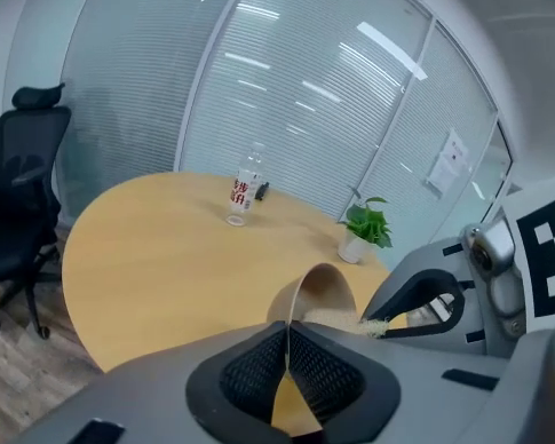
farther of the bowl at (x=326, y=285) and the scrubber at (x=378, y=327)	the bowl
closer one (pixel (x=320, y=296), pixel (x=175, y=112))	pixel (x=320, y=296)
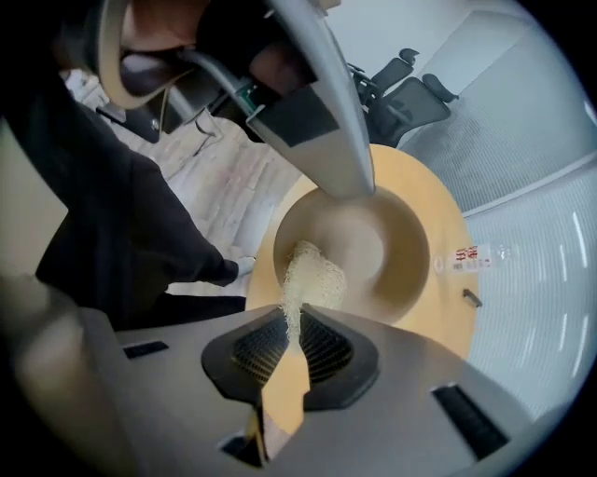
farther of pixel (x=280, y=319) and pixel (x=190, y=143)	pixel (x=190, y=143)
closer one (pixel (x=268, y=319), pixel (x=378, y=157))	pixel (x=268, y=319)
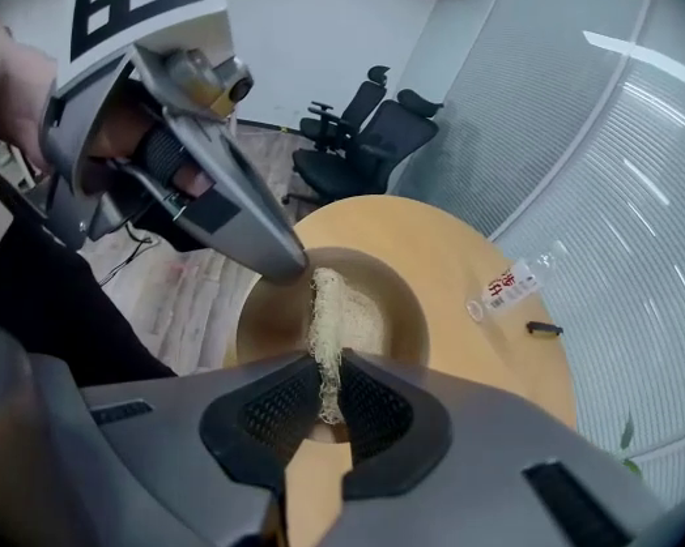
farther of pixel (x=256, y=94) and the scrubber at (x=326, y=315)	pixel (x=256, y=94)
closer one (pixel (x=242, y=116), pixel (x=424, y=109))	pixel (x=424, y=109)
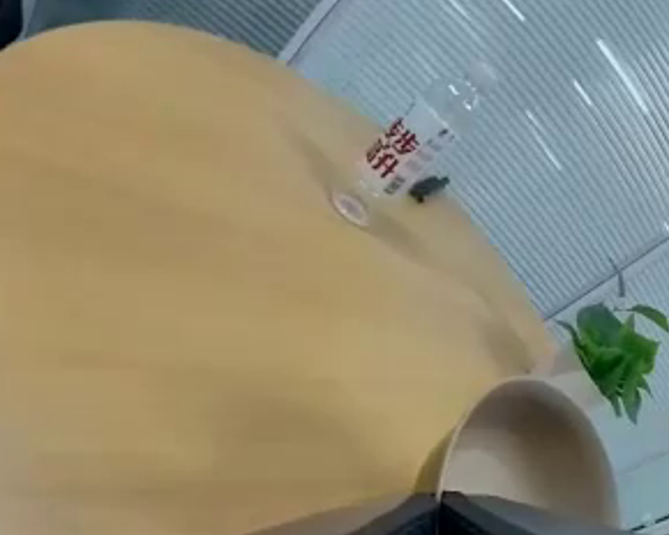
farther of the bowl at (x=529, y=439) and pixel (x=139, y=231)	pixel (x=139, y=231)
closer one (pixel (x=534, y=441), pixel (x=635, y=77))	pixel (x=534, y=441)
